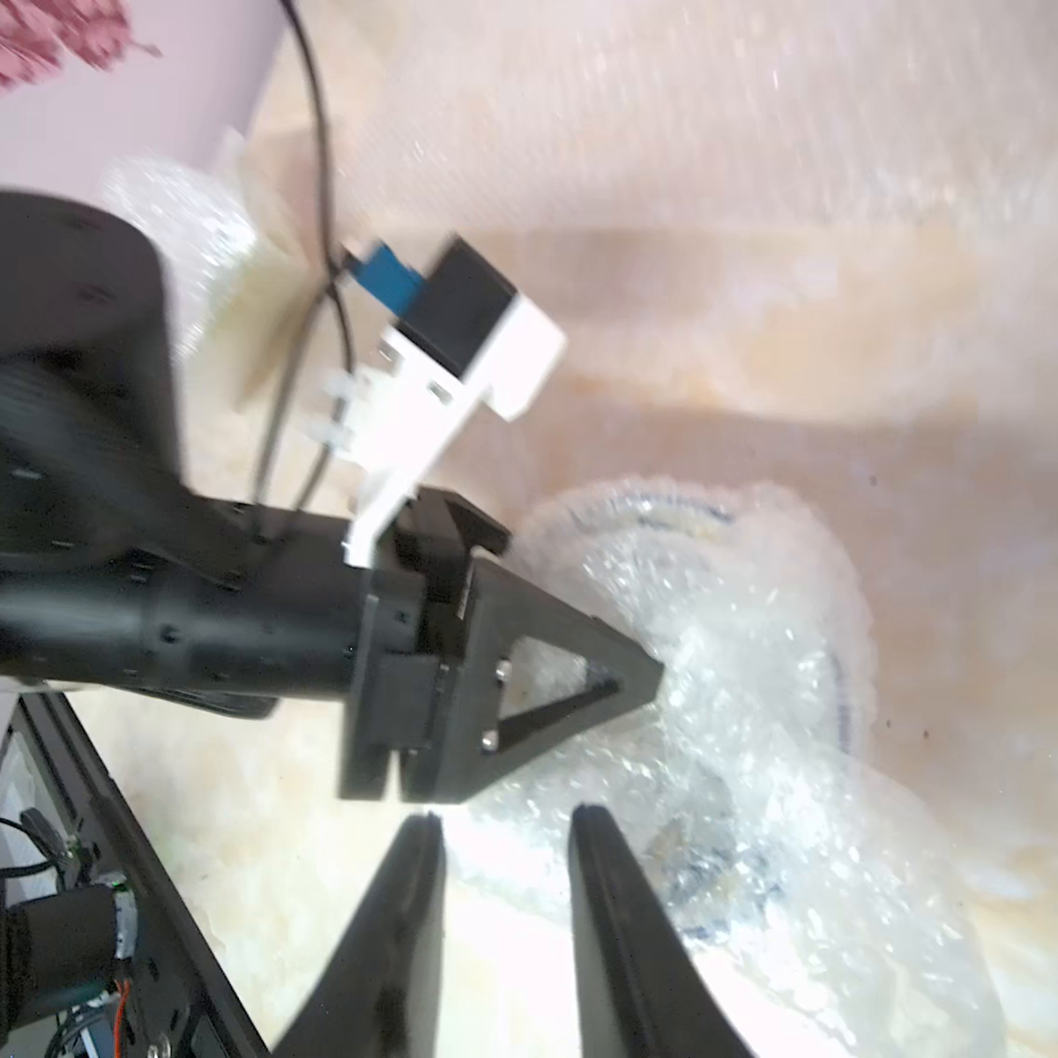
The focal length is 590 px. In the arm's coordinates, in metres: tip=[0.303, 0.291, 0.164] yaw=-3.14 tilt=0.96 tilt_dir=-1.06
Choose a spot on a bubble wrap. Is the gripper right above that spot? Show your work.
Bubble wrap: at (558, 112)
Going straight down, the gripper lands at: (717, 801)
Offset right in the image ≈ -0.063 m
Offset up in the image ≈ 0.335 m
Image right, in the arm's axes = (cos(yaw), sin(yaw)) = (cos(-3.14), sin(-3.14)) = (-1.000, -0.002)
Image up, in the arm's axes = (-sin(yaw), cos(yaw)) = (0.002, -1.000)
Move = offset right · image right + offset up · image up = -0.063 · (-1.000, -0.002) + 0.335 · (0.002, -1.000) = (0.064, -0.335) m
New position = tip + move = (0.303, 0.291) + (0.064, -0.335) = (0.367, -0.044) m
Length of the move = √(0.064² + (-0.335)²) = 0.341 m
Lined up (within 0.02 m)? 0.341 ≥ 0.02, so no
